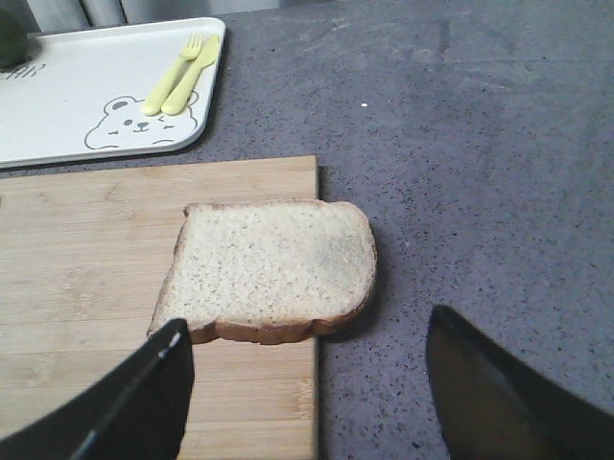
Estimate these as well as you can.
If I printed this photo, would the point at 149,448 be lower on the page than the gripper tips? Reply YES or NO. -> YES
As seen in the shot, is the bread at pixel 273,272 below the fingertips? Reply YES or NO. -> NO
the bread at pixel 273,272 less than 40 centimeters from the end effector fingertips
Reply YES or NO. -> YES
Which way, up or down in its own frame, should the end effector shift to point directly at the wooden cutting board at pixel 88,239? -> down
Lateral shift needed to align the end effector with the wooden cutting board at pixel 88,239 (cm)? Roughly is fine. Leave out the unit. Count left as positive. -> 17
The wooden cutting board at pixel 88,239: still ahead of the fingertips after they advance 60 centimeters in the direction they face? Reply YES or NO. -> NO
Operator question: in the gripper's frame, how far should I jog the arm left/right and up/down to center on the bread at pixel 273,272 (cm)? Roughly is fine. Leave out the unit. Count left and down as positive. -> [2, 7]
